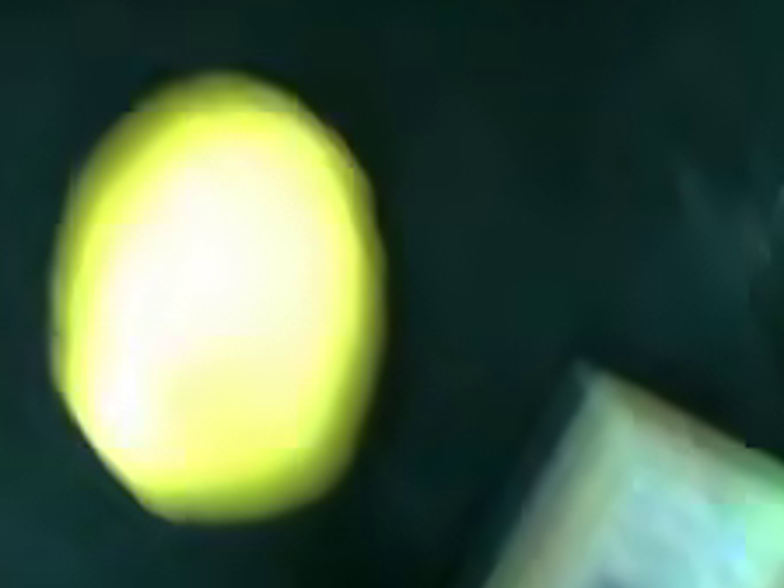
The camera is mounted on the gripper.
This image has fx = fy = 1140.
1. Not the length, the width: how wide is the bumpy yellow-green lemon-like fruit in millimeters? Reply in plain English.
The physical width of the bumpy yellow-green lemon-like fruit comes out to 61 mm.
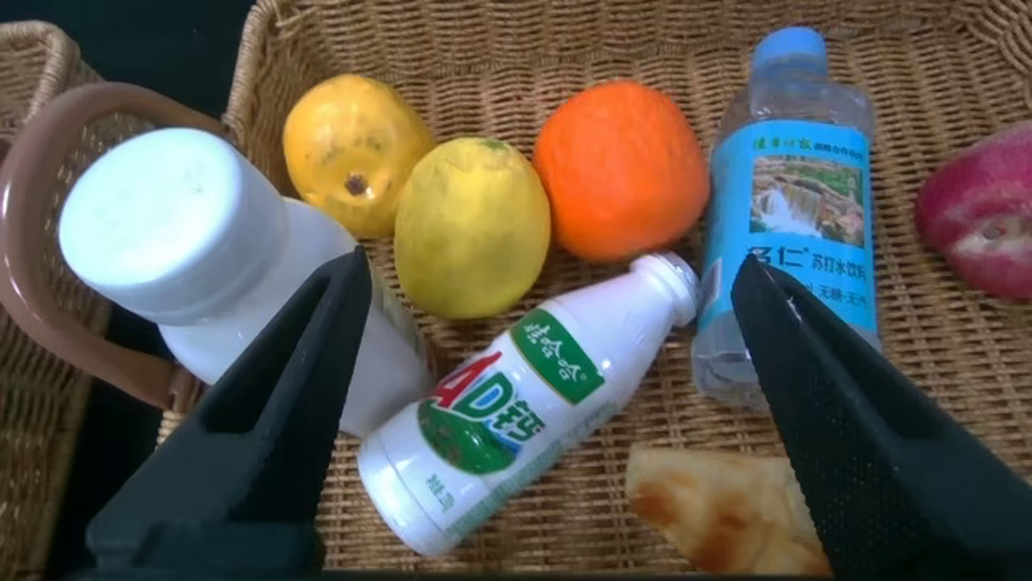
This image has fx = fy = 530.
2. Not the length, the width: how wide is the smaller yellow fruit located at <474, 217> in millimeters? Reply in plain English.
The physical width of the smaller yellow fruit located at <474, 217> comes out to 60 mm.
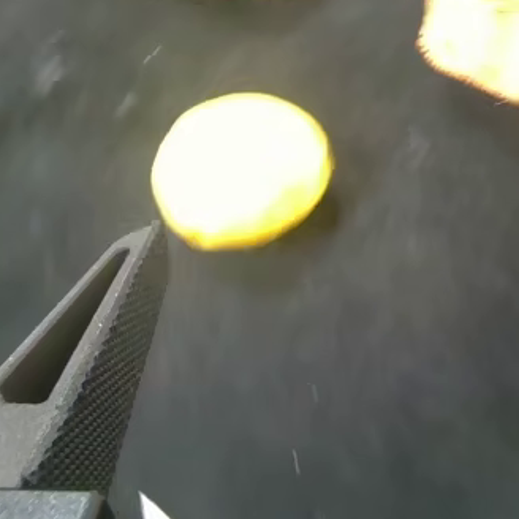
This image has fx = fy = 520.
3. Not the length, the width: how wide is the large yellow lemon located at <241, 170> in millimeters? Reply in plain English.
The physical width of the large yellow lemon located at <241, 170> comes out to 83 mm.
